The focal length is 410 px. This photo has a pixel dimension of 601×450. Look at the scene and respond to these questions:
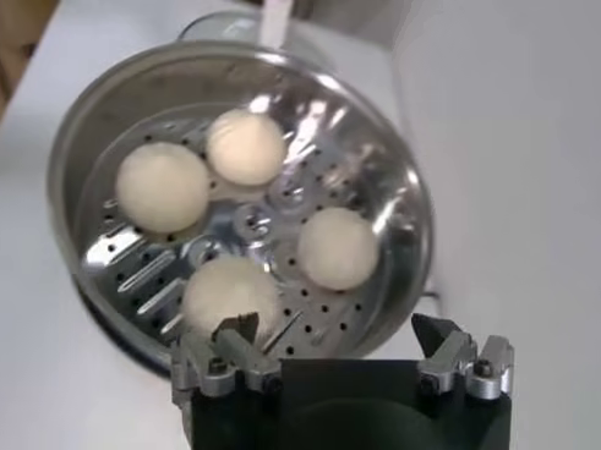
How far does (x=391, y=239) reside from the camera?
38.1 cm

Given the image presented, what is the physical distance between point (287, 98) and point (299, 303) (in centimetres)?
21.6

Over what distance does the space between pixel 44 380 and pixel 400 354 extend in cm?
39.6

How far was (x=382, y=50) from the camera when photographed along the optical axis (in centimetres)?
86.8

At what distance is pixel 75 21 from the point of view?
65.3cm

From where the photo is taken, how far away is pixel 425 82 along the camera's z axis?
71.2cm

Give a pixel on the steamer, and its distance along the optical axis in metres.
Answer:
(402, 197), 0.374 metres

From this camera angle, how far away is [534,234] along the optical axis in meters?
0.434

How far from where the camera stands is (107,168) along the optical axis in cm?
35.2

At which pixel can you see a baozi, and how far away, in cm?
(338, 248), 35.2 cm

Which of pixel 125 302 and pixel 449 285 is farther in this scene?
pixel 449 285

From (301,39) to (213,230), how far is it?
570 mm

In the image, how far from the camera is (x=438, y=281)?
589mm

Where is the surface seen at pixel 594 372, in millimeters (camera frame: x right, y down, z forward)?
(262, 131, 346)

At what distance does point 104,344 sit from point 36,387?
6.7cm

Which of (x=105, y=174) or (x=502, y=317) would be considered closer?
(x=105, y=174)

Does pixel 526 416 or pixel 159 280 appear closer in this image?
pixel 159 280

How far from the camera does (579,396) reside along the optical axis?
14.01 inches

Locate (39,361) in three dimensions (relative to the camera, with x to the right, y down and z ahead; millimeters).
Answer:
(-254, 133, 403)
